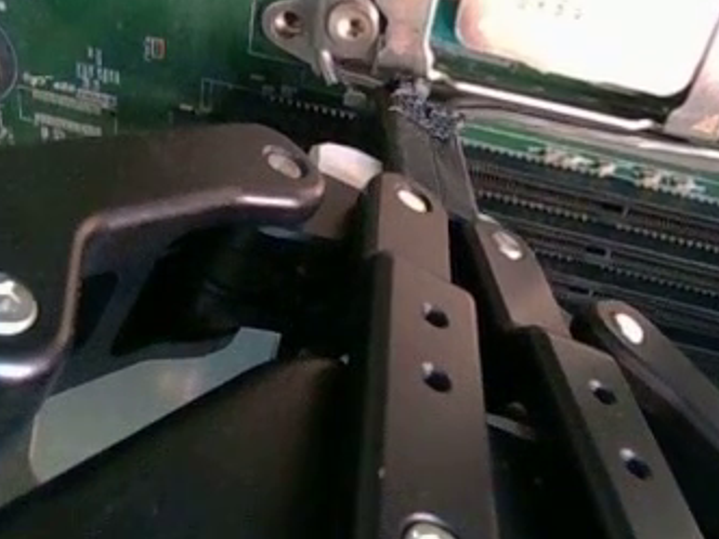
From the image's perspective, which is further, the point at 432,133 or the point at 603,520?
the point at 432,133

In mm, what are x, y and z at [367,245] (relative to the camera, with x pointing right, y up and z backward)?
(1, 3, -105)

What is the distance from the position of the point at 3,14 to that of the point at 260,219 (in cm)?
9.1

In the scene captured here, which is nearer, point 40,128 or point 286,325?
point 286,325

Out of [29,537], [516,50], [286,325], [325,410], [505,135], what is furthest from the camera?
[505,135]

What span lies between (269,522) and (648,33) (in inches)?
3.83

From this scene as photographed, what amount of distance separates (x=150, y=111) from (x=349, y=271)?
79mm

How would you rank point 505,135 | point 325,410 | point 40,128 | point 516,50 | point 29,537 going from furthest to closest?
point 40,128
point 505,135
point 516,50
point 325,410
point 29,537

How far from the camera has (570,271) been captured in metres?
0.170

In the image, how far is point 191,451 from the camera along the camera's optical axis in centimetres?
7.5

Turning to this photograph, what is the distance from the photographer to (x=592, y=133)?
0.152m

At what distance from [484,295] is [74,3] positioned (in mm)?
98

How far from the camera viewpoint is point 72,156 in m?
0.093

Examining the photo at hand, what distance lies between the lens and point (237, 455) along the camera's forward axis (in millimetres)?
76

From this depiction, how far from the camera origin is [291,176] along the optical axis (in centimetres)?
11.1

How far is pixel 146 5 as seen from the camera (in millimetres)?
154

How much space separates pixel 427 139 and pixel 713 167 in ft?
0.171

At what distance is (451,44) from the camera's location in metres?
0.141

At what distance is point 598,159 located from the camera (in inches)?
6.11

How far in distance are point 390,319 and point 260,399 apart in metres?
0.016

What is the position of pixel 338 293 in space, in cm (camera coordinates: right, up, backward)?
(-0.3, -0.3, -11.1)

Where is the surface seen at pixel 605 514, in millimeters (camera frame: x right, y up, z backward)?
(22, -22, -80)
